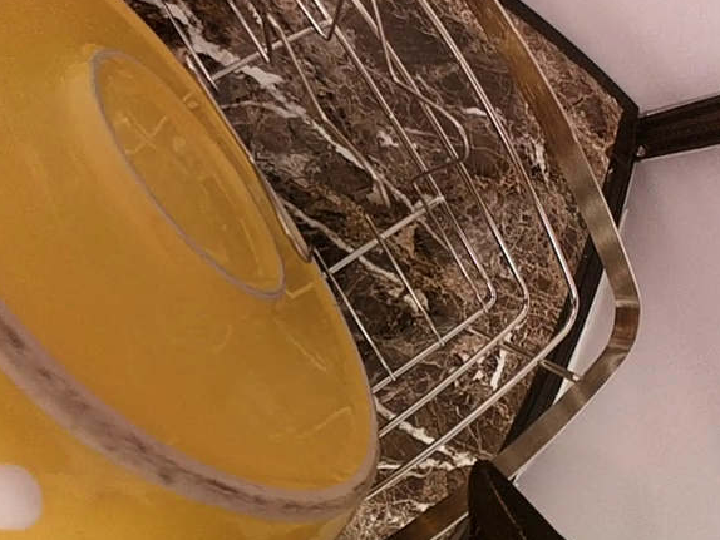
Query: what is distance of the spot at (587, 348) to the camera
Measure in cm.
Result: ~30.1cm
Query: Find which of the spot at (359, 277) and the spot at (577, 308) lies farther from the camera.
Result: The spot at (577, 308)
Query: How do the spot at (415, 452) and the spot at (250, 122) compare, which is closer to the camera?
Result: The spot at (250, 122)
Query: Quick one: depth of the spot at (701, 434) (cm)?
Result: ~19.8cm
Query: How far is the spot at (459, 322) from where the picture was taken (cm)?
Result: ~24.9cm
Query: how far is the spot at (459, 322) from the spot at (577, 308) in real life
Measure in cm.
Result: ~9.7cm
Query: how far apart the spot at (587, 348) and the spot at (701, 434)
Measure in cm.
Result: ~11.7cm
